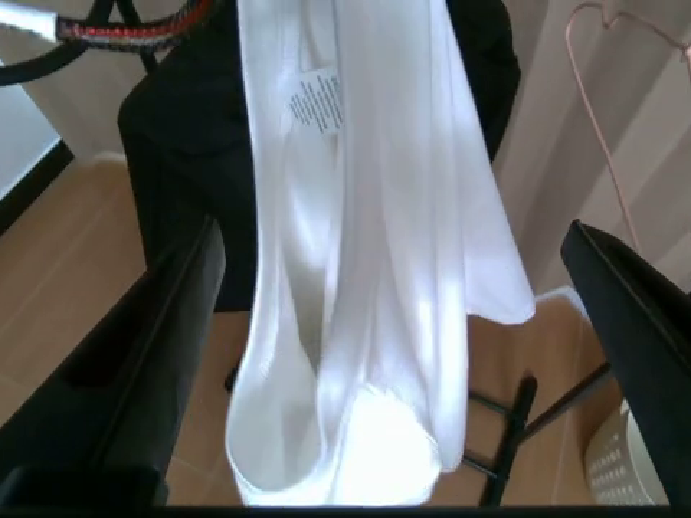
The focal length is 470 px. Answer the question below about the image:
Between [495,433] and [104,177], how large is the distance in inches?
63.68

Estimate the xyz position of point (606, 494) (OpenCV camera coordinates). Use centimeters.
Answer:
(59.8, 53.9, 105.3)

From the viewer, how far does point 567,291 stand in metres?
1.418

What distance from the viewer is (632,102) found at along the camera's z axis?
822 mm

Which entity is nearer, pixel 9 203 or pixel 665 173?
pixel 665 173

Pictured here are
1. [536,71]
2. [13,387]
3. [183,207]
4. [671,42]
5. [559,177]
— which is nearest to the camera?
[183,207]

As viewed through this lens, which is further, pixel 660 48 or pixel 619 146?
pixel 619 146

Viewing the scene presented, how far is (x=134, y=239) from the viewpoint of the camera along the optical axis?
5.337 ft

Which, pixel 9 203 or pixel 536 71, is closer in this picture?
pixel 536 71

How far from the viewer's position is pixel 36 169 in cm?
166.6

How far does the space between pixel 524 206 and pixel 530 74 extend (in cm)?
42.4

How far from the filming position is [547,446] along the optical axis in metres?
1.224

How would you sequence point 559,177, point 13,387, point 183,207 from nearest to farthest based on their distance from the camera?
1. point 183,207
2. point 559,177
3. point 13,387

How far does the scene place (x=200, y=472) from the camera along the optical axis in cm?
125.1

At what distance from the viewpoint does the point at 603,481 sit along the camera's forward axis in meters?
1.057

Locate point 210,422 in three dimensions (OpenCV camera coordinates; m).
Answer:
(-0.374, 0.455, 1.318)

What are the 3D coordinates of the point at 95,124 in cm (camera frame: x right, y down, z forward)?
(-84.9, -45.8, 162.2)

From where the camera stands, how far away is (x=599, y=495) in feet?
3.613

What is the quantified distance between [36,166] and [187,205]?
55.90 inches

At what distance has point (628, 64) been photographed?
0.787 metres

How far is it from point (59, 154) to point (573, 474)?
1954mm

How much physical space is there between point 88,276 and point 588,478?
5.193ft

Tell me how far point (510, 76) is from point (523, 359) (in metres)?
1.002
